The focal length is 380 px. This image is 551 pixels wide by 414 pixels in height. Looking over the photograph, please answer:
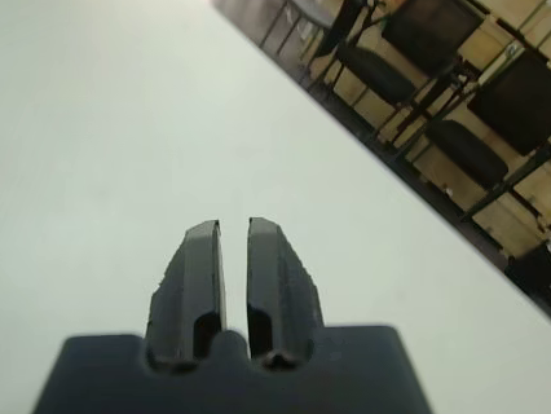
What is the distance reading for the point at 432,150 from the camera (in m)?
2.420

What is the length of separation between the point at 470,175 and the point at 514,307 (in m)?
1.800

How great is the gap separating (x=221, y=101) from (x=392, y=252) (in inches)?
9.96

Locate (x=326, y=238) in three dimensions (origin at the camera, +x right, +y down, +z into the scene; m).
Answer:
(0.049, 0.031, 0.372)

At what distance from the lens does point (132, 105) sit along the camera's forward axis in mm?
360

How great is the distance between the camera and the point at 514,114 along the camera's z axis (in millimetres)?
2247

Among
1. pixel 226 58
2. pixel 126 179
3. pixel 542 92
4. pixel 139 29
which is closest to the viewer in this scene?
pixel 126 179

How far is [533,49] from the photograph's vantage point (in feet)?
7.396

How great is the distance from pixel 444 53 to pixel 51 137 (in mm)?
2436

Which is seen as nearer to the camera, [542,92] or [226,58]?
[226,58]

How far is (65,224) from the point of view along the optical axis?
0.773ft

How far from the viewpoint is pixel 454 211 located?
2494 millimetres

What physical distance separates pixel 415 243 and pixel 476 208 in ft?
7.097

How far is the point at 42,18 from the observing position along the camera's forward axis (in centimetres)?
38.1

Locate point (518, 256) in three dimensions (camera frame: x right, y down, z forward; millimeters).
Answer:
(1452, 306, 2433)

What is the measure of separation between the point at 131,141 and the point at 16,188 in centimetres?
10.8

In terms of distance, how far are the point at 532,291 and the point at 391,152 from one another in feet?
3.748

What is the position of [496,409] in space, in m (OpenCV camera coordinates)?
(0.187, 0.172, 0.328)

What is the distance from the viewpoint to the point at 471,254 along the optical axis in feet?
1.670

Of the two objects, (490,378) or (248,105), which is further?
(248,105)

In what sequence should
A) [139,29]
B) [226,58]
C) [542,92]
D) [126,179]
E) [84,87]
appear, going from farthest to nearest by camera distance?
[542,92] > [226,58] > [139,29] > [84,87] > [126,179]

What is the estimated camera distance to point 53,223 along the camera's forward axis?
23.2cm
